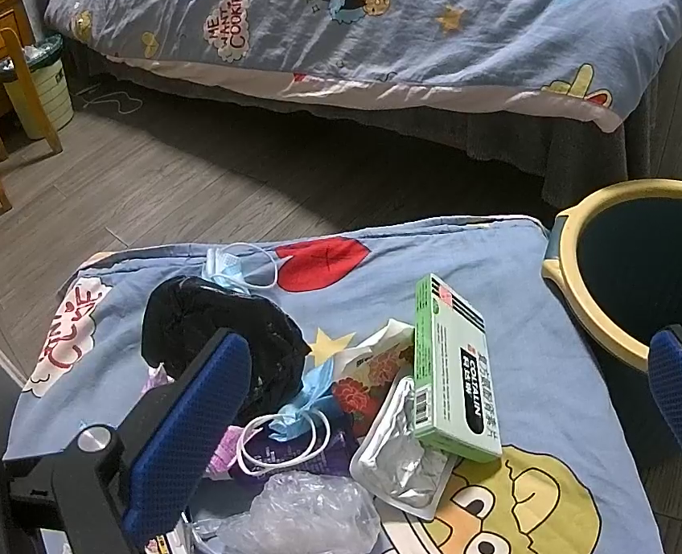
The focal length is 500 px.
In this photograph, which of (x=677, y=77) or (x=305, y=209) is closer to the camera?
(x=305, y=209)

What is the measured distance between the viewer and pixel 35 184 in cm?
120.8

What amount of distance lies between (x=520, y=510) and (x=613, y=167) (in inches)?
19.47

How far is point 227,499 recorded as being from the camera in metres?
0.33

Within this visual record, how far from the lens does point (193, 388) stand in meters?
0.10

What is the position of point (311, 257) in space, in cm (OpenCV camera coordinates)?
(-2.8, -1.8, 47.7)

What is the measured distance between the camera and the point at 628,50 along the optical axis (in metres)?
0.40

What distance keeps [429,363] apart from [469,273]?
0.15 m

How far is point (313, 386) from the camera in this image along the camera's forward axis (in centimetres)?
34.3

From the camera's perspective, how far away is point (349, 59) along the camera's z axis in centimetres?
73.4

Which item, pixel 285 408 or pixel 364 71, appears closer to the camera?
pixel 285 408

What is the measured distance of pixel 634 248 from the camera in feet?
1.60

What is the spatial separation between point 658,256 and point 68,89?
191.5 cm

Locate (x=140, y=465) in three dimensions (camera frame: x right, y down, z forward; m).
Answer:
(-0.036, 0.034, 0.078)

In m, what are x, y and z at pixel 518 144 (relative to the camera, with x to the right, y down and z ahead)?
(0.252, -0.189, 0.657)

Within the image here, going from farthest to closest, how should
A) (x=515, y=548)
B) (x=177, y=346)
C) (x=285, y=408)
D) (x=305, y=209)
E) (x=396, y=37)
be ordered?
(x=305, y=209), (x=396, y=37), (x=177, y=346), (x=285, y=408), (x=515, y=548)

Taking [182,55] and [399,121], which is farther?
[182,55]

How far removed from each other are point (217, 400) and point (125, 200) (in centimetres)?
108.7

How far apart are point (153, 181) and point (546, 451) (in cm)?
104.4

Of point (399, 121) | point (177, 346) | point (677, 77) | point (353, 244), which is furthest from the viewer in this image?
point (677, 77)

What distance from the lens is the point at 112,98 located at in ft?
5.03

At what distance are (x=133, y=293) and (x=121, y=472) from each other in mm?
437

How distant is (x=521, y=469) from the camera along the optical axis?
1.016 ft
